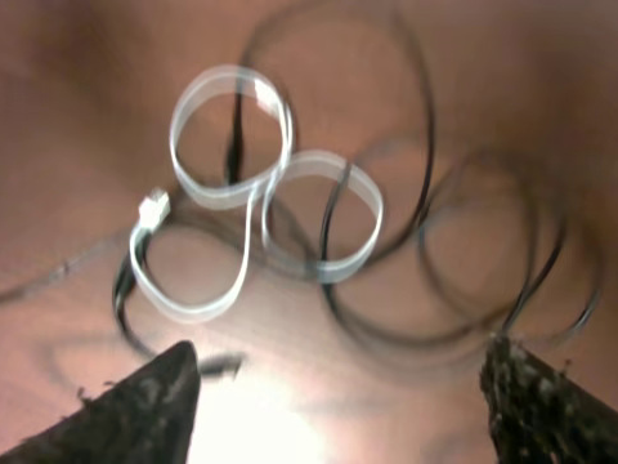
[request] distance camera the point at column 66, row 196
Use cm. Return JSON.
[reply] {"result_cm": 37.1}
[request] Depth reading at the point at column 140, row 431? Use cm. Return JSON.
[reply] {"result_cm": 7.0}
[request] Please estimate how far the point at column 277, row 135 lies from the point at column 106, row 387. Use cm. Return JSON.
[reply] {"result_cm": 25.4}
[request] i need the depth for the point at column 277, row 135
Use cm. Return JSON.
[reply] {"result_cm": 35.3}
